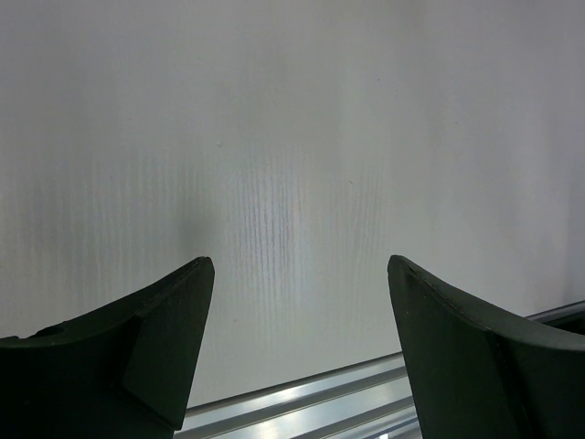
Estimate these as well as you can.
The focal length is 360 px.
At what distance from the camera does the spot at pixel (213, 123) appear (inches)? A rough figure will do. Number only.
8

At what distance from the camera does the spot at pixel (278, 152) appear (inches)? A rough figure will do. Number only.
9

At what distance from the camera does the spot at pixel (399, 133) appear (inches)? A rough figure will do. Number only.
11

At what distance from the camera does the spot at pixel (477, 276) appear (inches)? A rough figure will do. Number only.
13

At what distance from the camera does the spot at pixel (474, 101) appear (inches)? A rough figure will do. Number only.
13

At what distance from the camera does the spot at pixel (194, 171) appear (inches)? A rough figure will do. Number only.
8

